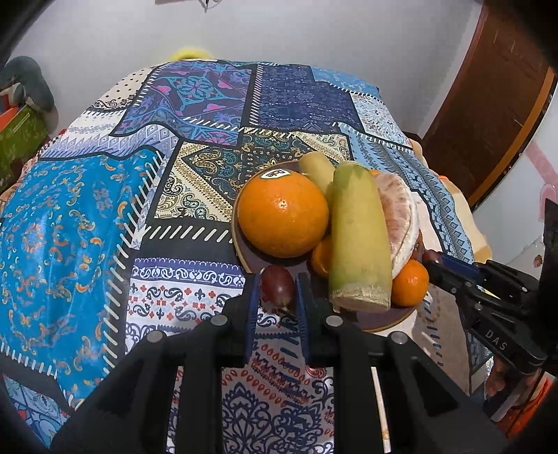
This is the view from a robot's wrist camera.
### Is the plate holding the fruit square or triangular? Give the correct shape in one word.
Round

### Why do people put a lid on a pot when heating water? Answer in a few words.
To keep the heat in.

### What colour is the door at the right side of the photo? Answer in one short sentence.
The door is brown.

### What's the depth to the peeled pomelo segment @ (399, 217)?
138 mm

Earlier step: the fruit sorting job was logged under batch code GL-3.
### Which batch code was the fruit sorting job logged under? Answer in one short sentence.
The job was logged under batch code GL-3.

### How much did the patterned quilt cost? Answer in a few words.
Can't tell from the photo.

### Camera-to-spot at (282, 256) range?
151 mm

### I'd like the distance from the camera to the small mandarin @ (410, 283).
132 mm

